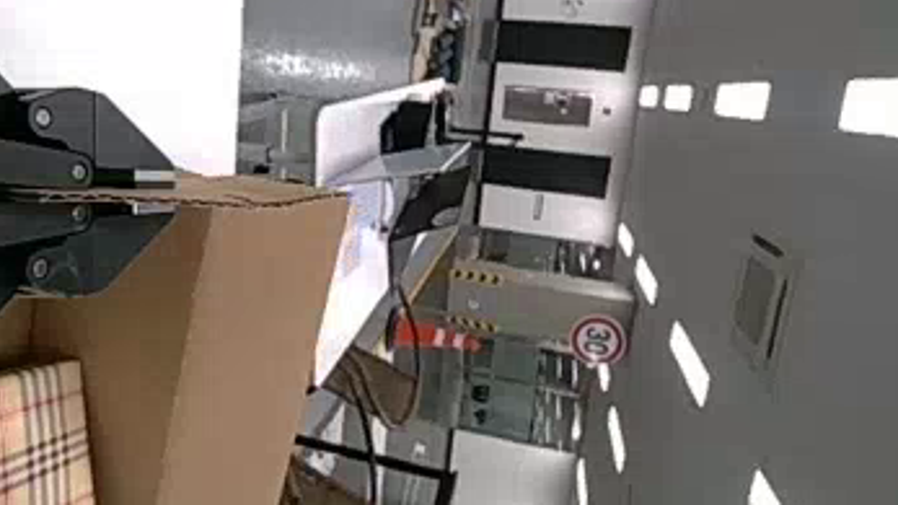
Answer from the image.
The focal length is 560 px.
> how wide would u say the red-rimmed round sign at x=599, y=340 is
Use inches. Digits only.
18.3
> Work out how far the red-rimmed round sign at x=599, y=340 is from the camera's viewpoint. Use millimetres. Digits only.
5012
